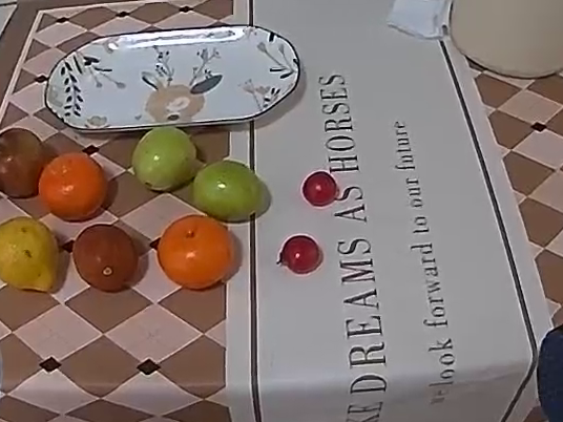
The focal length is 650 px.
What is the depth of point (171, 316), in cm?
51.5
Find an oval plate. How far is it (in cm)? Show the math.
Position in the image: (74, 84)
Opposite edges: (46, 88), (299, 69)
Span in the image = sqrt((299 - 46)^2 + (88 - 69)^2) = 254 px
Actual span: about 27.9 cm
Depth = focal length * actual span / span in the image = 650 * 27.9 / 254 = 71.4 cm
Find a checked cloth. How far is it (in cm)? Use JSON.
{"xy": [105, 373], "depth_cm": 48.0}
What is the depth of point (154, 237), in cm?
57.1
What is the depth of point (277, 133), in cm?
65.2
